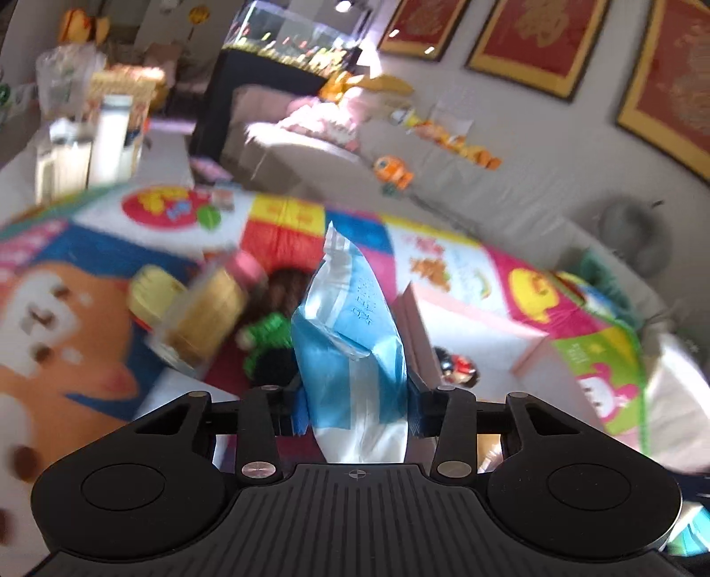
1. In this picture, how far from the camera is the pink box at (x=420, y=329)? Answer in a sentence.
The image puts the pink box at (x=420, y=329) at a depth of 243 mm.
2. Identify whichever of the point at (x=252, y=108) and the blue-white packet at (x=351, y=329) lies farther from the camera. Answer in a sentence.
Looking at the point at (x=252, y=108) and the blue-white packet at (x=351, y=329), the one further back is the point at (x=252, y=108).
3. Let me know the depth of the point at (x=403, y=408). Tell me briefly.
The depth of the point at (x=403, y=408) is 118 mm.
